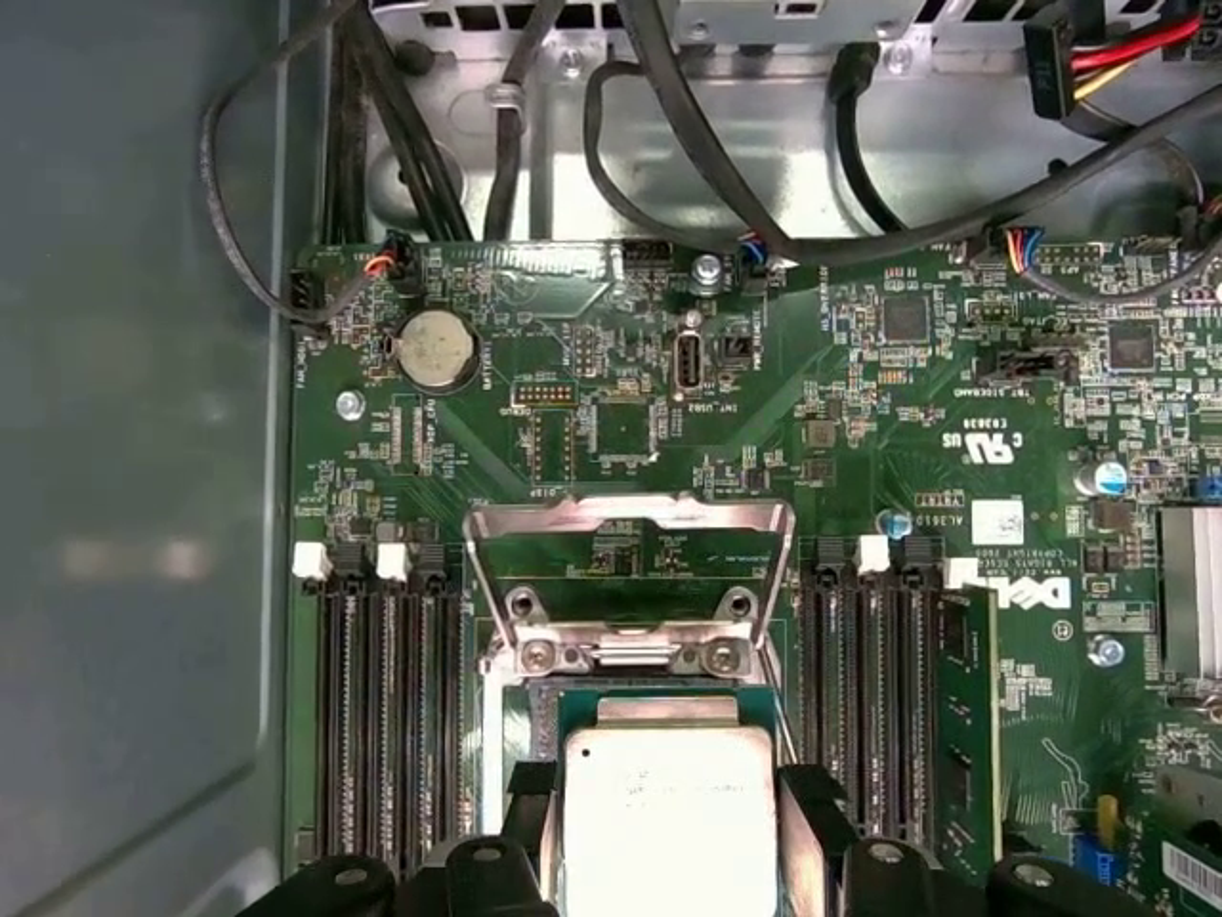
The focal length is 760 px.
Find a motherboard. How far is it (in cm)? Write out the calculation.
Pixel: (919, 478)
Edge pixels: (293, 567), (1209, 581)
Size in the image = √((1209 - 293)² + (581 - 567)²) = 916 px
Real size ≈ 22.0 cm
Depth = focal length × real size / size in the image = 760 × 22.0 / 916 = 18.3 cm
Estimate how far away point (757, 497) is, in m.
0.198
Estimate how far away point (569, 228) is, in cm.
21.7
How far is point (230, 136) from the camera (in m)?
0.174
